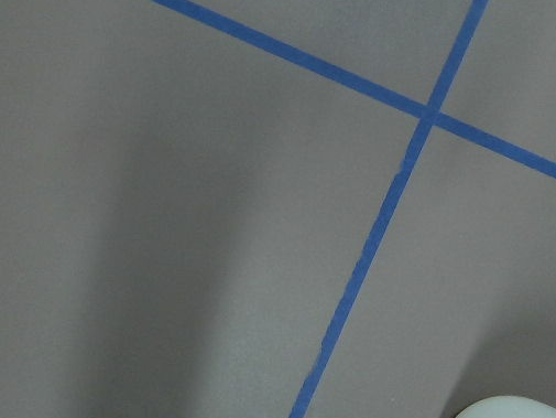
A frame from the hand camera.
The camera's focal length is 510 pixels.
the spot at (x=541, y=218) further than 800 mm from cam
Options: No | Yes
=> No
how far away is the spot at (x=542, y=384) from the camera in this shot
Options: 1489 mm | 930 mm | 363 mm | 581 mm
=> 363 mm
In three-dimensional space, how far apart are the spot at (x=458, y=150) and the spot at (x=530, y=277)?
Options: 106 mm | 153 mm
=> 106 mm
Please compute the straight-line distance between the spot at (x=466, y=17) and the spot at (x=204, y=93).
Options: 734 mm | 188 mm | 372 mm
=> 188 mm
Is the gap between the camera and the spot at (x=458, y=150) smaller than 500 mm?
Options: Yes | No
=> Yes
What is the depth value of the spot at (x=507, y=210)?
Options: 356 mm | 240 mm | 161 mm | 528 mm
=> 356 mm
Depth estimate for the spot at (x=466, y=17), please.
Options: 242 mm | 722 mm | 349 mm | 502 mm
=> 349 mm
